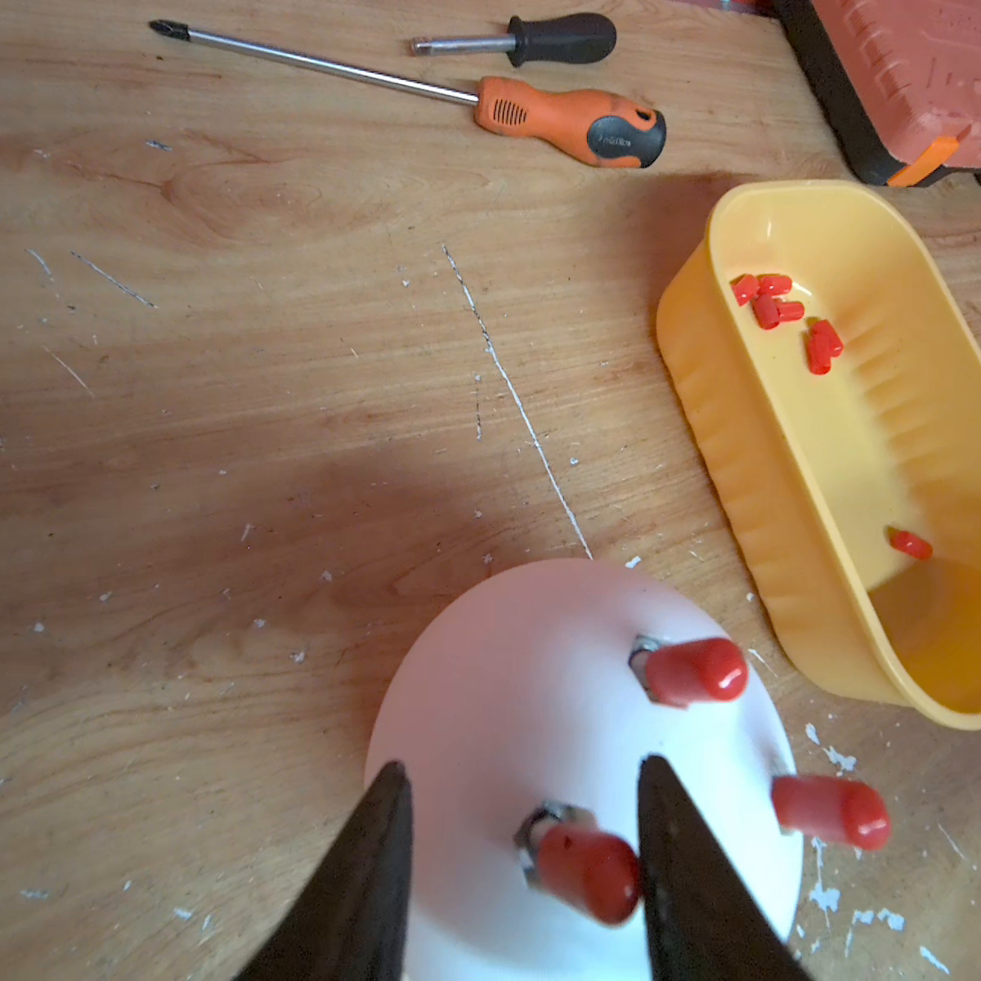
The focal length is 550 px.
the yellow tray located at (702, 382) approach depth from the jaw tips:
0.199 meters.
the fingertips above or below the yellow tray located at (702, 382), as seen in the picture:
Below.
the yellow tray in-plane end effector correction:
0.091 meters right and 0.003 meters up.
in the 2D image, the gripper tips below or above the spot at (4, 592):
Below.
